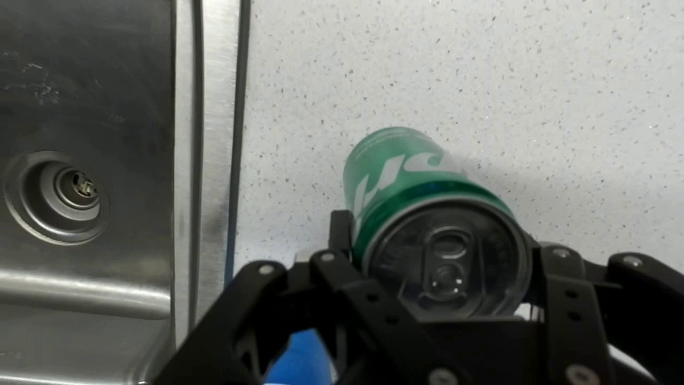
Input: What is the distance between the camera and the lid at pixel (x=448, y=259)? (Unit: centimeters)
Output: around 12.5 cm
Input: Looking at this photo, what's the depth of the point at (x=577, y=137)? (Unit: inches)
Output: around 11.6 in
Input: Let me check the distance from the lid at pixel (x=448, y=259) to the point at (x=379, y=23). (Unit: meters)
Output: around 0.194 m
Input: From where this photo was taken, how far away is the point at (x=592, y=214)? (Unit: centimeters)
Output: around 31.8 cm
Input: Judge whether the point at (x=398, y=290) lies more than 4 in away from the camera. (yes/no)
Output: yes
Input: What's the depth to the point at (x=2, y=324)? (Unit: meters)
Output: around 0.430 m
